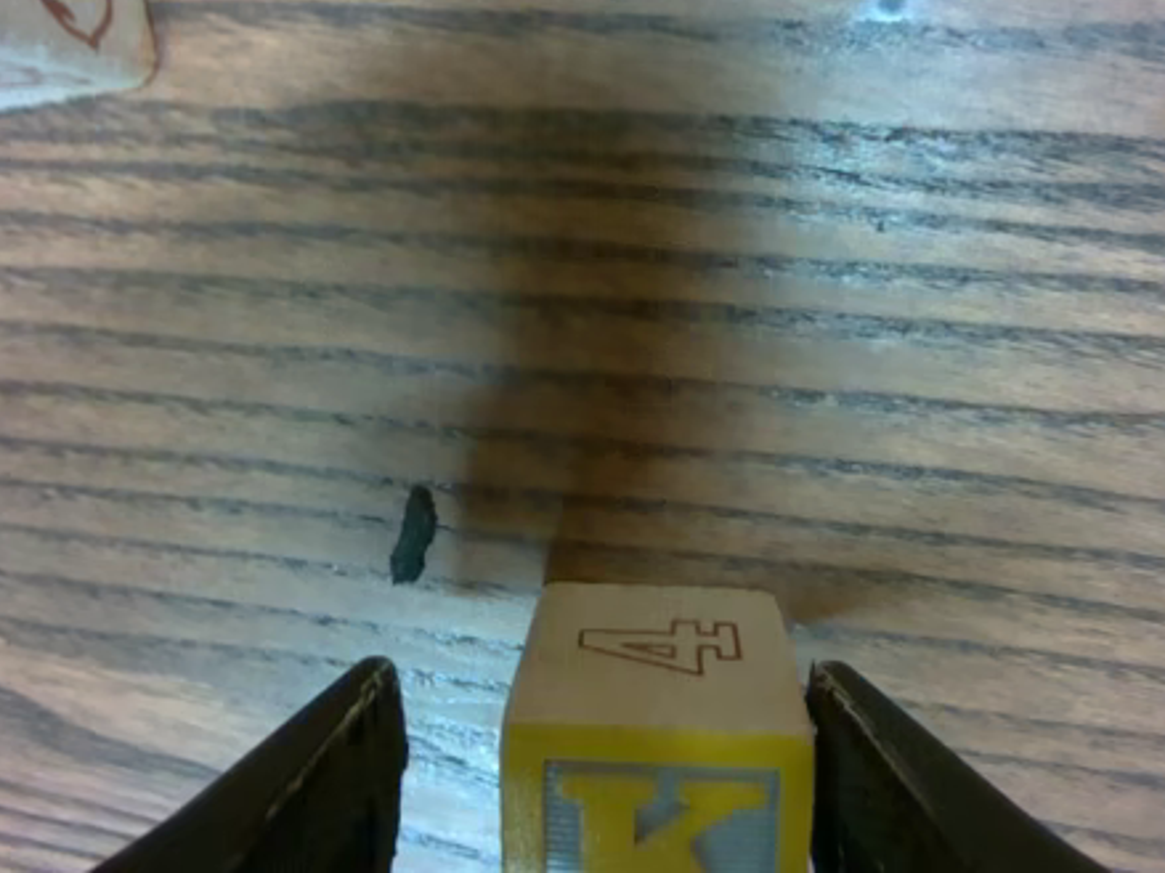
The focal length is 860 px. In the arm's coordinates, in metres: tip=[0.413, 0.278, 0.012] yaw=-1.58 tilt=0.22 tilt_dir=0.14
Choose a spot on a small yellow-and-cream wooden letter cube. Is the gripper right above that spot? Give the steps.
Small yellow-and-cream wooden letter cube: at (654, 749)
Going straight down, the gripper lands at: (595, 707)
Gap right in the picture: about 0.006 m
Gap up in the picture: about 0.005 m (measured parallel to the ground, though from here the point appears below the landing spot)
Picture right, in the arm's axes = (cos(yaw), sin(yaw)) = (cos(-1.58), sin(-1.58)) = (-0.009, -1.000)
Picture up, in the arm's axes = (-sin(yaw), cos(yaw)) = (1.000, -0.009)
Move = gap right * picture right + gap up * picture up = 0.006 * (-0.009, -1.000) + 0.005 * (1.000, -0.009) = (0.005, -0.006) m
New position = tip + move = (0.413, 0.278) + (0.005, -0.006) = (0.418, 0.272) m
Length of the move = sqrt(0.005^2 + (-0.006)^2) = 0.008 m
Lined up (within 0.02 m)? 0.008 < 0.02, so yes
